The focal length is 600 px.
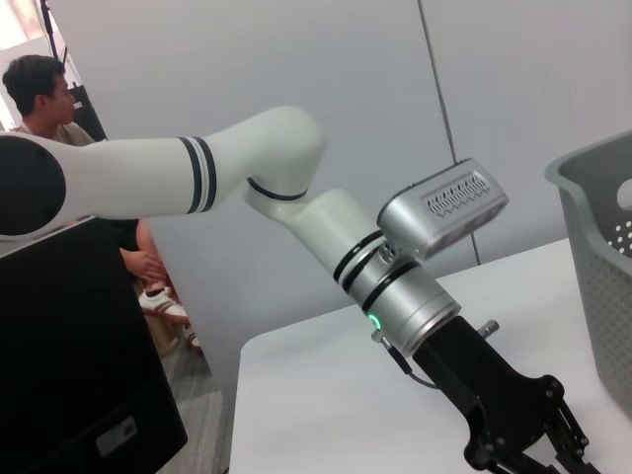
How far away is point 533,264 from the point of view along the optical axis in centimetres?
71.8

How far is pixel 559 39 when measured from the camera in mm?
703

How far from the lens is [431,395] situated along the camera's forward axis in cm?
56.1

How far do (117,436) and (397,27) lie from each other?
58.1cm

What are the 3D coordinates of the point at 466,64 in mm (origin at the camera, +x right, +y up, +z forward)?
(170, 207, 708)

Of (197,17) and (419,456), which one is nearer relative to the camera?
(419,456)

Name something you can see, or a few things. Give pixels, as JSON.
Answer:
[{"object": "person", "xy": [45, 93]}]

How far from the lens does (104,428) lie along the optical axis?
2.304 feet

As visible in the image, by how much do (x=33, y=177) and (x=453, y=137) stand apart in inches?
19.81

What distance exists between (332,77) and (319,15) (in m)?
0.07

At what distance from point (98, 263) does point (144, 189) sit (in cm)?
23.9

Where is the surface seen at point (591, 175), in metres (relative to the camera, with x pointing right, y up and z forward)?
(0.209, 0.051, 0.470)

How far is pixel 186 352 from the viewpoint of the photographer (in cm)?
246.4

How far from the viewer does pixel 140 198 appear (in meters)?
0.45

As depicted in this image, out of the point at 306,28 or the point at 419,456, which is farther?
the point at 306,28

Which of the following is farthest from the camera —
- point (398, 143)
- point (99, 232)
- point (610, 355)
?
point (398, 143)

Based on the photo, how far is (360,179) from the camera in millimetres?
754

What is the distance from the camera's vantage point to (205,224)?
0.77 metres
